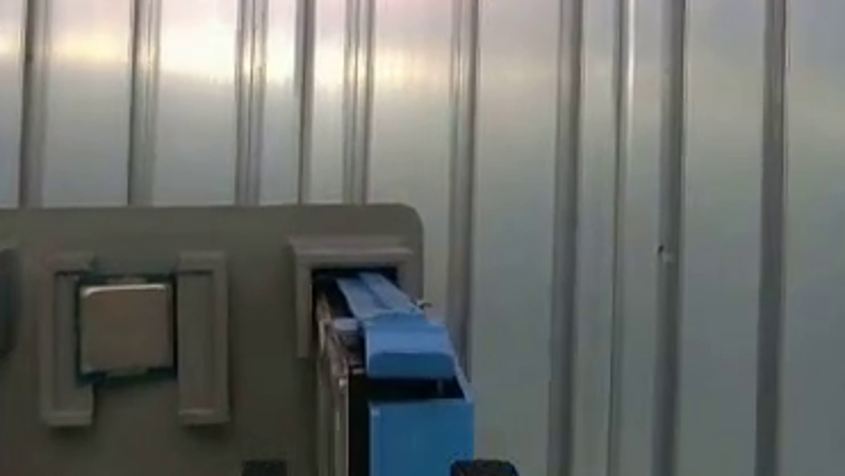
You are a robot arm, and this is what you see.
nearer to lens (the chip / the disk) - The disk.
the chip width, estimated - 1.3 inches.
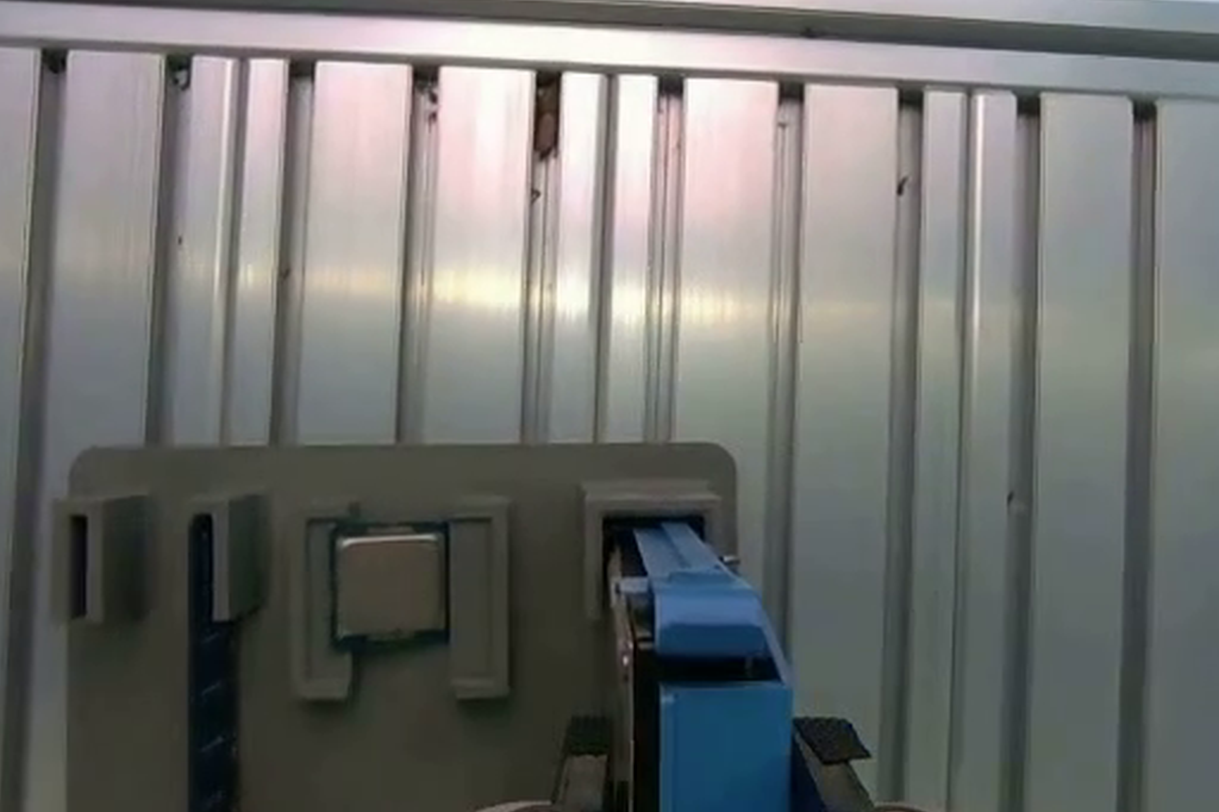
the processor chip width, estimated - 1.3 inches.
